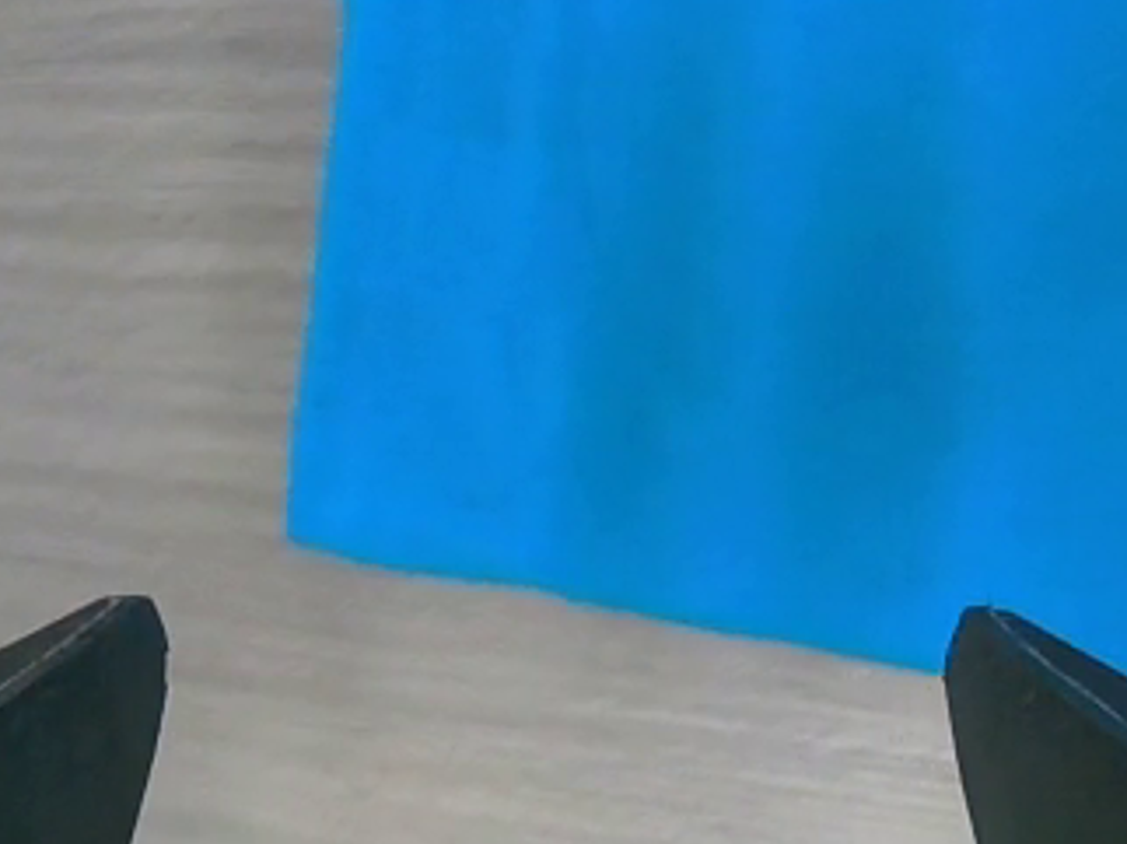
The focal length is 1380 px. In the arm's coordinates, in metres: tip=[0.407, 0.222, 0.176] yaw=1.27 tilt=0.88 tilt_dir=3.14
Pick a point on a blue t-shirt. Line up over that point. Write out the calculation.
Blue t-shirt: at (929, 78)
Going straight down, the gripper lands at: (778, 539)
Offset right in the image ≈ 0.027 m
Offset up in the image ≈ 0.088 m
Image right, in the arm's axes = (cos(yaw), sin(yaw)) = (cos(1.27), sin(1.27)) = (0.296, 0.955)
Image up, in the arm's axes = (-sin(yaw), cos(yaw)) = (-0.955, 0.296)
Move = offset right * image right + offset up * image up = 0.027 * (0.296, 0.955) + 0.088 * (-0.955, 0.296) = (-0.076, 0.052) m
Goal = tip + move = (0.407, 0.222) + (-0.076, 0.052) = (0.331, 0.274) m
Length of the move = sqrt((-0.076)^2 + 0.052^2) = 0.092 m
Lined up to begin with (within 0.02 m)? 0.092 >= 0.02, so no
